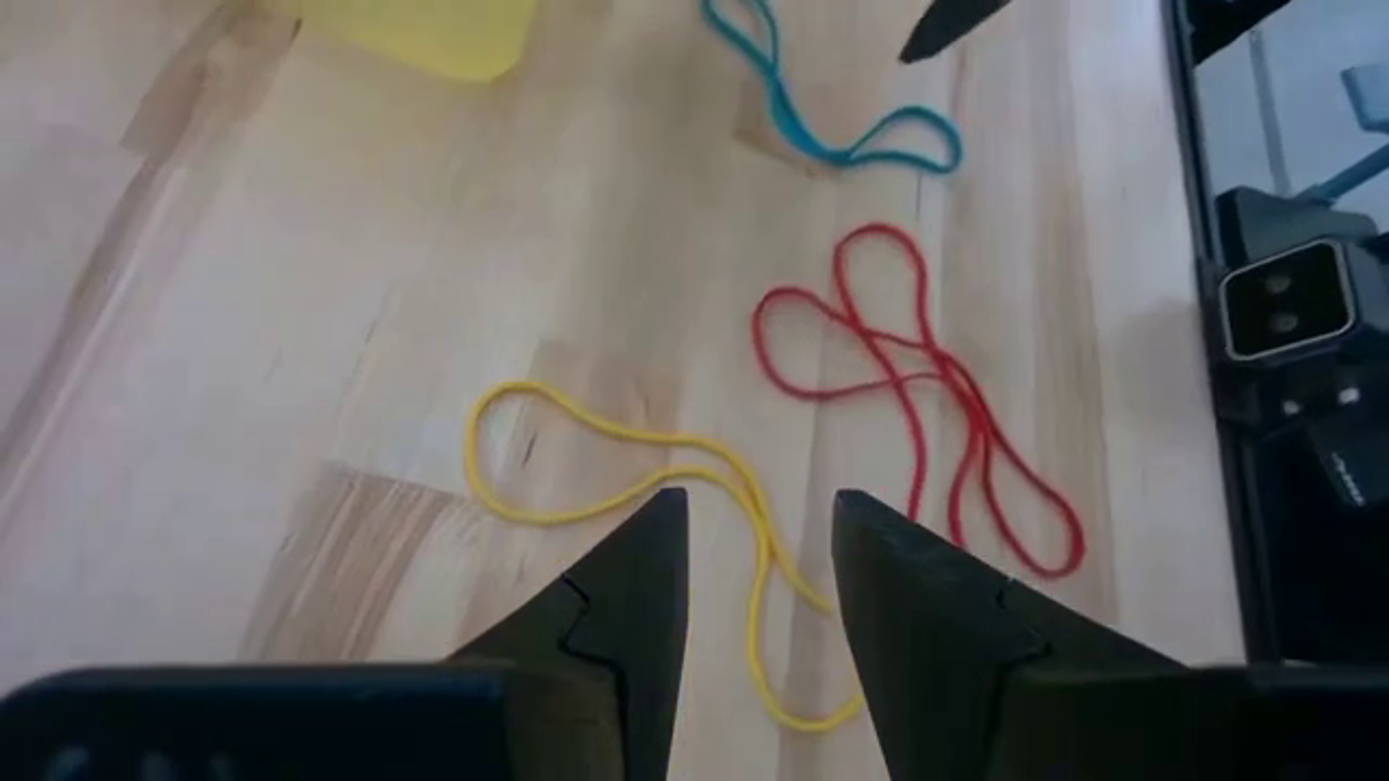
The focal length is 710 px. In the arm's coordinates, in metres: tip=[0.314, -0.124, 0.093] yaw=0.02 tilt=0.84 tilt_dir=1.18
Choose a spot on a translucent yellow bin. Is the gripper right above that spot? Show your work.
Translucent yellow bin: at (456, 35)
Where the gripper would land: (604, 589)
Offset right in the image ≈ -0.060 m
Offset up in the image ≈ 0.161 m
Image right, in the arm's axes = (cos(yaw), sin(yaw)) = (cos(0.02), sin(0.02)) = (1.000, 0.020)
Image up, in the arm's axes = (-sin(yaw), cos(yaw)) = (-0.020, 1.000)
Move = offset right × image right + offset up × image up = -0.060 × (1.000, 0.020) + 0.161 × (-0.020, 1.000) = (-0.063, 0.160) m
New position = tip + move = (0.314, -0.124) + (-0.063, 0.160) = (0.251, 0.036) m
Length of the move = √((-0.063)² + 0.160²) = 0.172 m
Lined up (within 0.02 m)? 0.172 ≥ 0.02, so no
